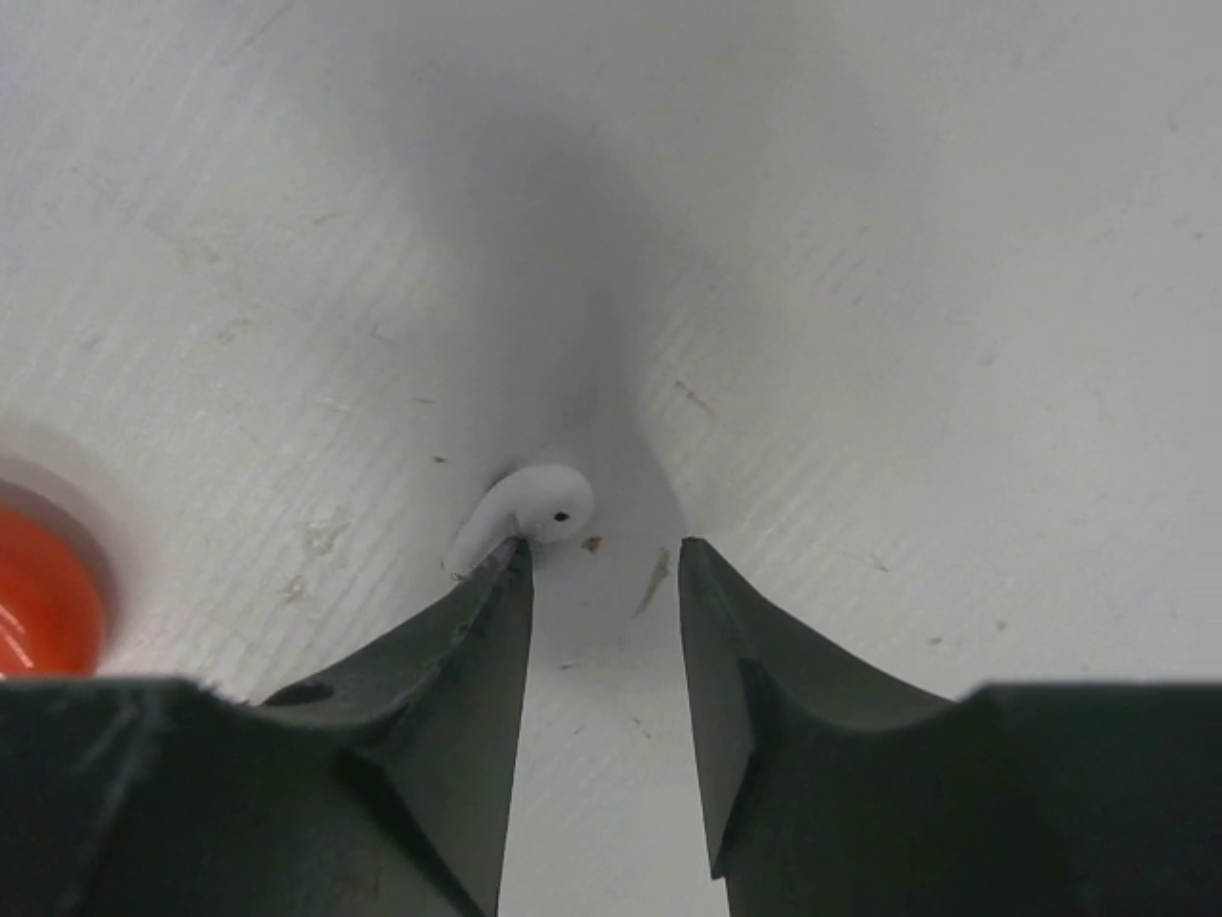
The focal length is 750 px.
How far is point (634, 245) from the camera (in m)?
0.14
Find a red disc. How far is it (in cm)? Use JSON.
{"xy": [52, 619], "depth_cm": 12.7}
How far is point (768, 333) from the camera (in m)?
0.14
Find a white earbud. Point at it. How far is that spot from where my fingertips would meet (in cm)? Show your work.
Where the fingertips would meet: at (606, 552), depth ≈ 14.9 cm
White earbud: at (541, 505), depth ≈ 14.9 cm
Forward = object depth - fingertip depth = 14.9 - 14.9 = 0.0 cm
Right of the fingertips ≈ -1.3 cm
Down from the fingertips ≈ -0.9 cm
Total distance = √(forward² + right² + down²) = √(0.0² + (-1.3)² + (-0.9)²) = 1.6 cm
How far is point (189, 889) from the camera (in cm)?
3.5
